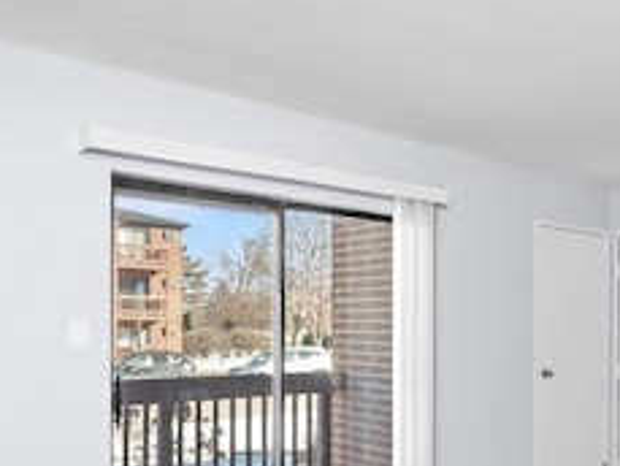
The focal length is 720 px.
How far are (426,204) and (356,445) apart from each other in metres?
1.55

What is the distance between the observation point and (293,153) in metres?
3.93

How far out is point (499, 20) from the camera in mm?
2648

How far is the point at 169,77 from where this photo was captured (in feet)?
11.7

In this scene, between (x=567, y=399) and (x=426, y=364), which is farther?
(x=567, y=399)

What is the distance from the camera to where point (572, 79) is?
317cm

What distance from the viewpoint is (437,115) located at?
3842 millimetres

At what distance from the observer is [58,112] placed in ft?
11.1

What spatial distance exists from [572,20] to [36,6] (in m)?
1.89

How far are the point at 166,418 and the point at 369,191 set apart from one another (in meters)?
1.62

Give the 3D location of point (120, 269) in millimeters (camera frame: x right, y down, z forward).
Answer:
(-823, 193, 3520)

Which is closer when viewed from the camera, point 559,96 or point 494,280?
point 559,96

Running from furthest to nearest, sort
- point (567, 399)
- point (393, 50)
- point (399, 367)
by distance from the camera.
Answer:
point (567, 399) → point (399, 367) → point (393, 50)

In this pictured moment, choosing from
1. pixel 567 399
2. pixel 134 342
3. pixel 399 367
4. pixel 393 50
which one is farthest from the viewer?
pixel 567 399

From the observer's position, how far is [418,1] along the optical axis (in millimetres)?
2557

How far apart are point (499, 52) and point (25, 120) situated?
1.95m

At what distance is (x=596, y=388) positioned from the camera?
513 centimetres

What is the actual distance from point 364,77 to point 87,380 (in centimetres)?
179

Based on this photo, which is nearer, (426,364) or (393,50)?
(393,50)

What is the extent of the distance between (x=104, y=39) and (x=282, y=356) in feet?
5.68

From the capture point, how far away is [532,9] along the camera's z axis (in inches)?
99.8

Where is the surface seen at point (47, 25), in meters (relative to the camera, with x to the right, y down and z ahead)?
(-0.93, -0.74, 3.06)

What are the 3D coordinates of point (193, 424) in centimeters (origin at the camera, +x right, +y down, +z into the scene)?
(-59, 103, 392)
